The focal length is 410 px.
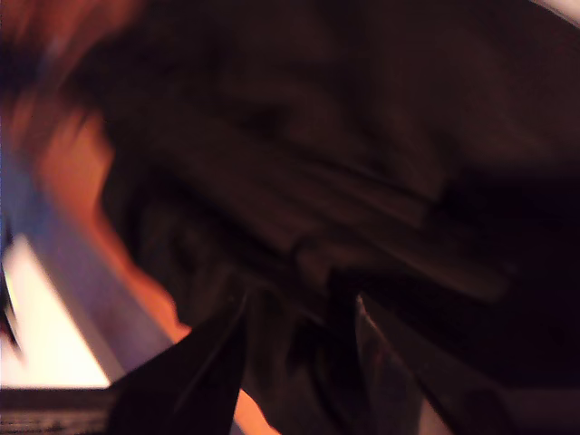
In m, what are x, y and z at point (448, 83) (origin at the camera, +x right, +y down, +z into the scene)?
(0.079, -0.069, 0.214)

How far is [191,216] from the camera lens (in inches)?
12.89

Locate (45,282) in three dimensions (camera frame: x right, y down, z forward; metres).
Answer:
(-0.283, 0.074, 0.470)

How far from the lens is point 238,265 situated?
0.960 ft

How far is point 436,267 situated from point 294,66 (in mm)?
157

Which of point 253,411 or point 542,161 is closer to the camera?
point 542,161

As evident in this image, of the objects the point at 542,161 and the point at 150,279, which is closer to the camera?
the point at 542,161

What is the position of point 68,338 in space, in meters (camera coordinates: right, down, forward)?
(-0.229, 0.123, 0.419)

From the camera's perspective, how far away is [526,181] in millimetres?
191

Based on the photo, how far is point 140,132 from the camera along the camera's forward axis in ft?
1.23

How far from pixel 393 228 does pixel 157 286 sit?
220 mm

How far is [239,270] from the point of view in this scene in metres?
0.29

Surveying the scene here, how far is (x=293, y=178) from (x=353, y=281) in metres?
0.08

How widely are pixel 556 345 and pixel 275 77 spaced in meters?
0.22

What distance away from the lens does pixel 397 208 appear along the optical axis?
0.23m

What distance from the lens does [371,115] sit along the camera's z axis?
23.9 cm

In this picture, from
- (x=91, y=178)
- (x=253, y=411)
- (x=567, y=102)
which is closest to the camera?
(x=567, y=102)

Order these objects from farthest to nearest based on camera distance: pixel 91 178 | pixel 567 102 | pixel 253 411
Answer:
1. pixel 91 178
2. pixel 253 411
3. pixel 567 102

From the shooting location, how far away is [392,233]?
22.8 centimetres

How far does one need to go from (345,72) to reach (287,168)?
6.9cm

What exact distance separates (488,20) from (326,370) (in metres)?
0.21

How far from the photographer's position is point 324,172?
0.26m

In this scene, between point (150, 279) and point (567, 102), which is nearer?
point (567, 102)
